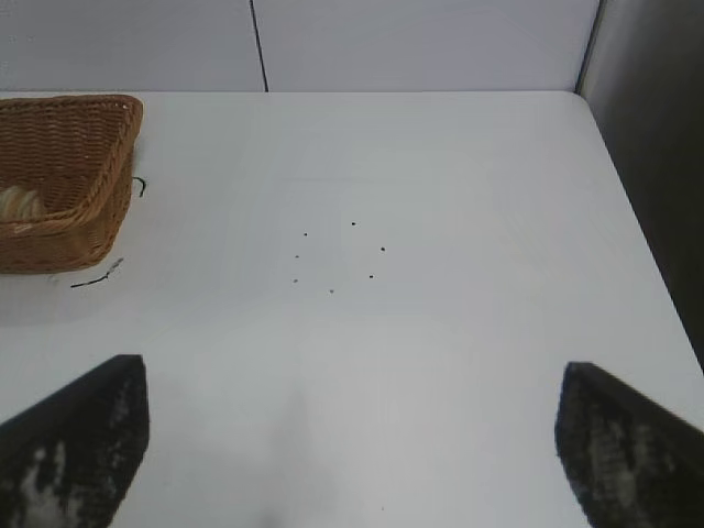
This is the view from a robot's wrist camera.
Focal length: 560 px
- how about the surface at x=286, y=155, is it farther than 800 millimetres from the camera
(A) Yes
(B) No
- B
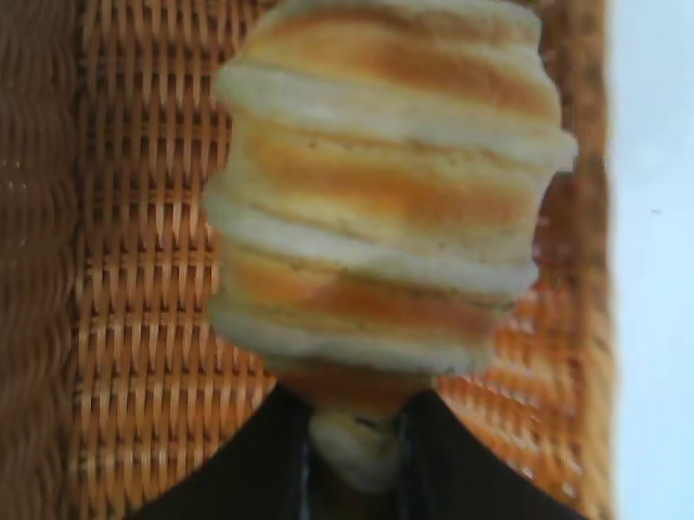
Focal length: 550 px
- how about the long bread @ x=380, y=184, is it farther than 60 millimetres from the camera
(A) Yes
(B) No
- A
